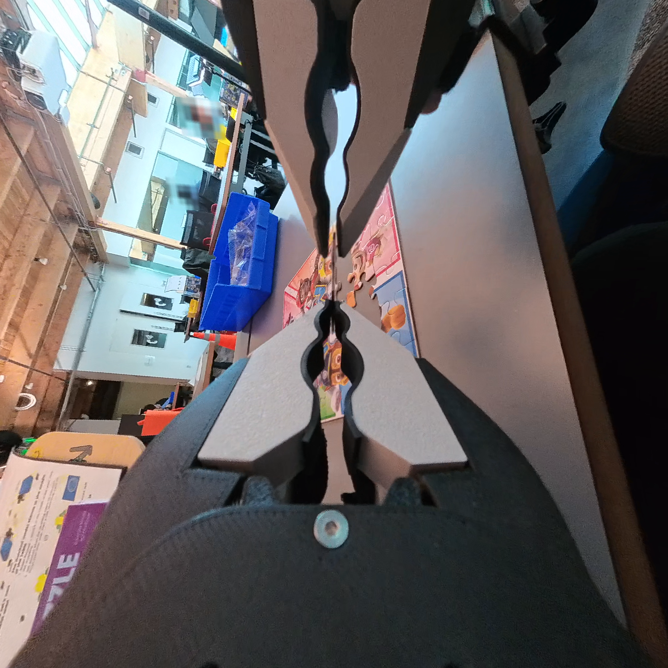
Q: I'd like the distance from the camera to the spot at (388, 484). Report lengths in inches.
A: Approx. 2.8 in.
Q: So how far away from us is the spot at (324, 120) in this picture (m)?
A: Approx. 0.137 m.
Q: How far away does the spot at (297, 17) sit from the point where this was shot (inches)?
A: Approx. 3.9 in.
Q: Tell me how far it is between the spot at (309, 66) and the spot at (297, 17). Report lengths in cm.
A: Approx. 1.4 cm.
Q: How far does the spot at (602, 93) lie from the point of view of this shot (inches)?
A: Approx. 19.7 in.
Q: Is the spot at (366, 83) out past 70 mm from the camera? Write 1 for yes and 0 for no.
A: 1
